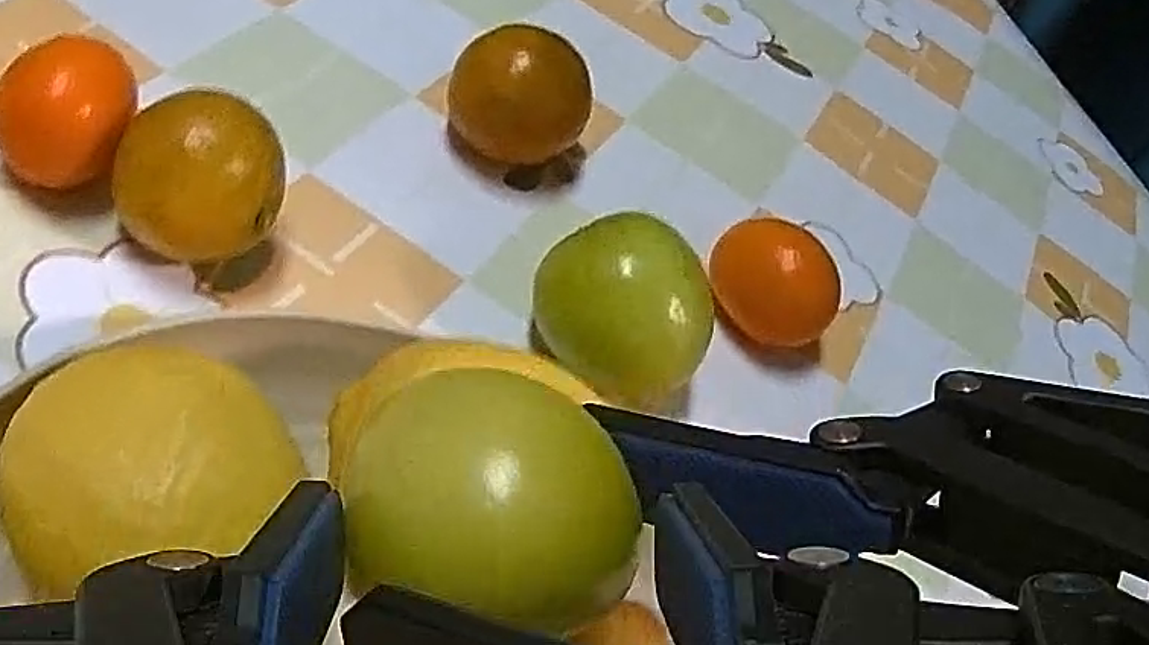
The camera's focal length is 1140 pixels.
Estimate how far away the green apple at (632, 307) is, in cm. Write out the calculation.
True size ≈ 4.8 cm
Endpoints: (552, 248), (701, 358)
Size in the image = √((701 − 552)² + (358 − 248)²) = 185 px
Distance = focal length × true size / size in the image = 1140 × 4.8 / 185 = 29.6 cm
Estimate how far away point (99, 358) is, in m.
0.20
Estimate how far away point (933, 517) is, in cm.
16.4
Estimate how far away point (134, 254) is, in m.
0.28
